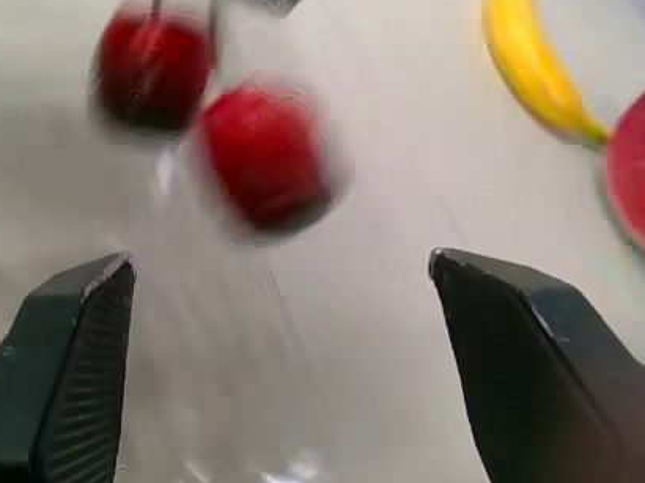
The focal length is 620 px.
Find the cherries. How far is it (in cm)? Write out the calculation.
Position in the image: (265, 156)
Opposite edges: (234, 87), (298, 229)
Size in the image = sqrt((298 - 234)^2 + (229 - 87)^2) = 156 px
Actual size: about 3.2 cm
Depth = focal length * actual size / size in the image = 620 * 3.2 / 156 = 12.7 cm
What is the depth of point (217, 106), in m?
0.126
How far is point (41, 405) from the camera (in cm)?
6.0
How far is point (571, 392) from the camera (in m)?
0.062
